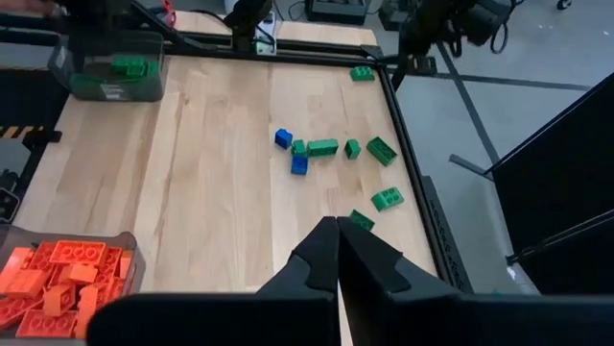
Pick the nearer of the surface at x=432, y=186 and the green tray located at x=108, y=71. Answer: the green tray located at x=108, y=71
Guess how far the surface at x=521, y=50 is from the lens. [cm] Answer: 279.2 cm
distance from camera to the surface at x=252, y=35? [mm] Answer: 764 mm
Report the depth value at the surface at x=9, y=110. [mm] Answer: 601 mm
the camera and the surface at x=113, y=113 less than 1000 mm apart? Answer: yes
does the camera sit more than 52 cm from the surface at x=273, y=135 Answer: yes
